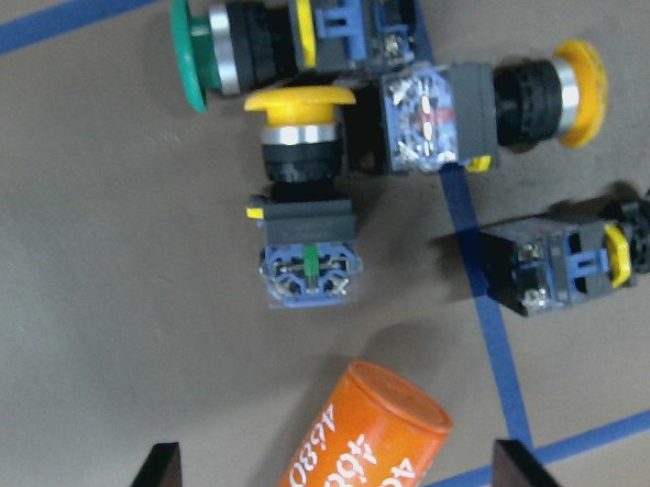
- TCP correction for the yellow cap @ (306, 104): Left by 1 cm, up by 11 cm
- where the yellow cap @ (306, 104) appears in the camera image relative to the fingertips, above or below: Above
